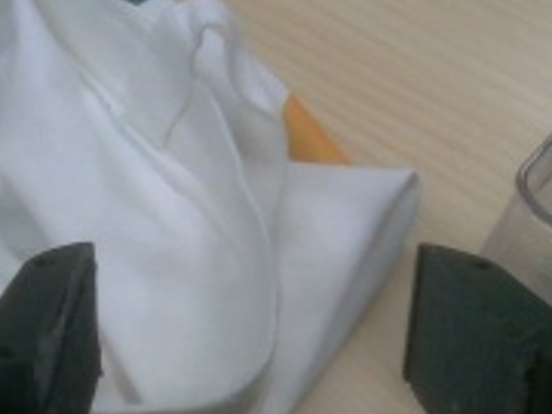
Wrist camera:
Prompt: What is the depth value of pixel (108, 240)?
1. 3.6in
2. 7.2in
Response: 2

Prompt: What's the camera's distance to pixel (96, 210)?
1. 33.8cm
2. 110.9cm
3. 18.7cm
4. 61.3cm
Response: 3

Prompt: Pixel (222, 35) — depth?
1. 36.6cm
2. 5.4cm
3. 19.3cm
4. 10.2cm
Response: 3

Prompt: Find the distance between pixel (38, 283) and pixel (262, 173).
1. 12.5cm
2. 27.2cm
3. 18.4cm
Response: 1

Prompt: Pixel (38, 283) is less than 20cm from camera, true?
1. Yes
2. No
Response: 1

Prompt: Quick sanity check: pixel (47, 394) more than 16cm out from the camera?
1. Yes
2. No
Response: 2

